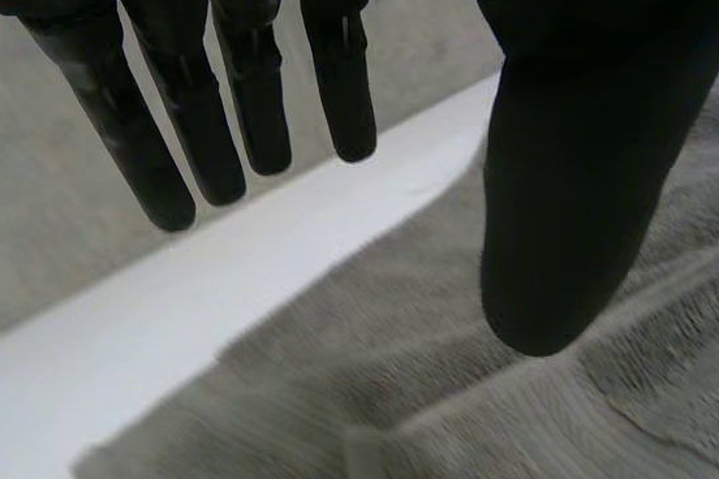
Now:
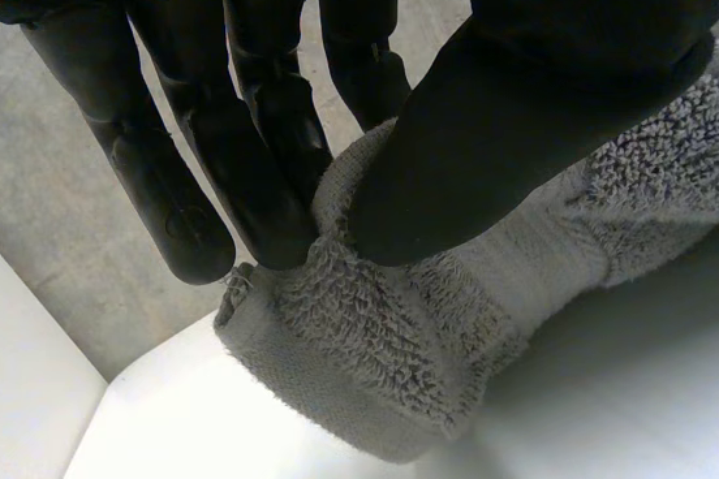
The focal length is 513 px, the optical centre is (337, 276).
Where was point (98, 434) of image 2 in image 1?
out of view
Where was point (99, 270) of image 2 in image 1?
out of view
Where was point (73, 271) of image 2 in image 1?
out of view
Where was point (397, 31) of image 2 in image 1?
hidden
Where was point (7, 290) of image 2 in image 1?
out of view
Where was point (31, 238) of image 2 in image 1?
out of view
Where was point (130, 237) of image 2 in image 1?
out of view
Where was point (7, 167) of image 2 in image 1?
out of view
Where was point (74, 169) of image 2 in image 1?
out of view
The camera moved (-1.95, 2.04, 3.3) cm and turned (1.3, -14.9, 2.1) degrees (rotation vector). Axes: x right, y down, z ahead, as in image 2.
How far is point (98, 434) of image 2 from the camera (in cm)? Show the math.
In image 1: out of view, so can't triangulate
Depth ≈ 50.0 cm
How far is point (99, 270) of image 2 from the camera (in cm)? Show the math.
In image 1: out of view, so can't triangulate
Depth ≈ 60.0 cm
